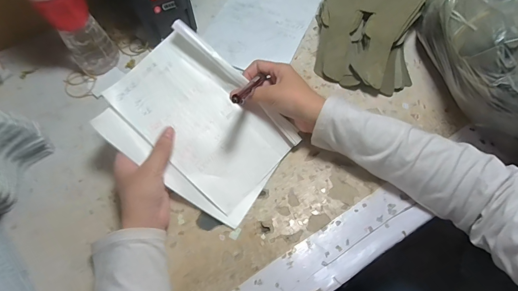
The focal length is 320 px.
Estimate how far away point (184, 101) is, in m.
0.371
